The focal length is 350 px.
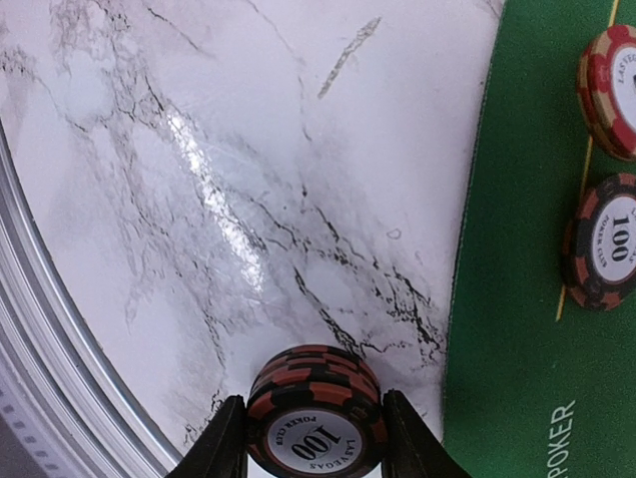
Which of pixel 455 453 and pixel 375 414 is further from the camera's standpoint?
pixel 455 453

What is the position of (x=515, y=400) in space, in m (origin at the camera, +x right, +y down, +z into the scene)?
(0.067, 0.054, 0.095)

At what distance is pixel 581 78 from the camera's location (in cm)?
7.0

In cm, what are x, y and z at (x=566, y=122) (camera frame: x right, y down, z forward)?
(7.1, -3.3, 7.8)

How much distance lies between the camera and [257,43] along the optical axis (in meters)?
0.083

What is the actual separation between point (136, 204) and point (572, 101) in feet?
0.436

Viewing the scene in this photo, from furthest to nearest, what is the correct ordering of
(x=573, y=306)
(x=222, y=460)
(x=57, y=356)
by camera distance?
(x=57, y=356) > (x=573, y=306) > (x=222, y=460)

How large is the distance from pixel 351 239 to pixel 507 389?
0.072 meters

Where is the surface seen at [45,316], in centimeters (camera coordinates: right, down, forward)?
(-11.1, 3.2, 10.8)

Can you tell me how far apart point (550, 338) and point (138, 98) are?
147 millimetres

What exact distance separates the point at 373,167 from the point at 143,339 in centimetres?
9.1

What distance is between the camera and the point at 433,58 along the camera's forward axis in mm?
80

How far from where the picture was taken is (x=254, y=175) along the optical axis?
9.0 centimetres

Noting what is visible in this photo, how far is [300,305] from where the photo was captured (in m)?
0.095

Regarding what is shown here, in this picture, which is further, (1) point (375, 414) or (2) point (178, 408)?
(2) point (178, 408)

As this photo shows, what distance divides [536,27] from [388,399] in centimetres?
11.5

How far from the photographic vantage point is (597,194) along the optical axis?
0.243 ft

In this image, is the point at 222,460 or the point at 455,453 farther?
the point at 455,453

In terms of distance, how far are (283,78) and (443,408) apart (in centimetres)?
11.0

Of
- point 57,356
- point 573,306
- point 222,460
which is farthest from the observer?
point 57,356

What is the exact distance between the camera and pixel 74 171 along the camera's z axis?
93mm

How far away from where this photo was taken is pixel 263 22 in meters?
0.081

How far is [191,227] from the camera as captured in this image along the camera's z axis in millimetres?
94
